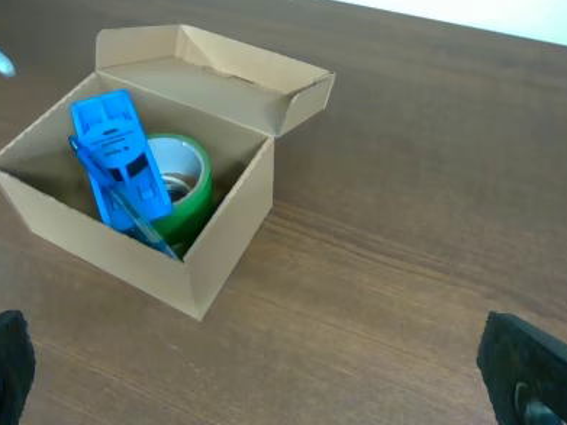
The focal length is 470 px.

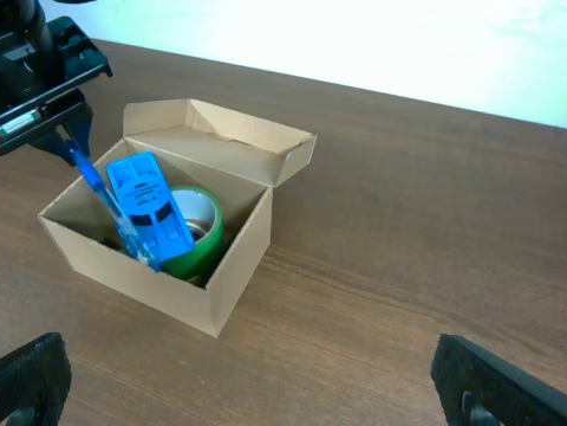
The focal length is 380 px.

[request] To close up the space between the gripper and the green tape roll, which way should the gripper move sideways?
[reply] left
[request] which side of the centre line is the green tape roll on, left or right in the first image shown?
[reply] left
